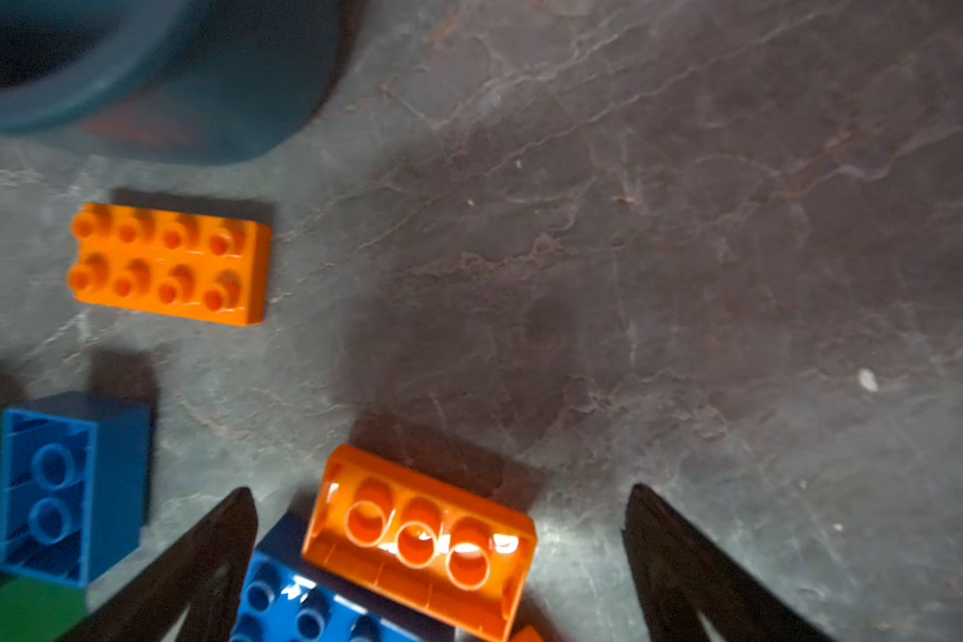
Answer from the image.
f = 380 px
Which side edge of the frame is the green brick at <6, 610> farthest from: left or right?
right

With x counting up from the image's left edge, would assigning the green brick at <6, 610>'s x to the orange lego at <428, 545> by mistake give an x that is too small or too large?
too small

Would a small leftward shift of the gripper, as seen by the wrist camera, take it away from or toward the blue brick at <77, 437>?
toward

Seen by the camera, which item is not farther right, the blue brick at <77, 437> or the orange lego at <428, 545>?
the blue brick

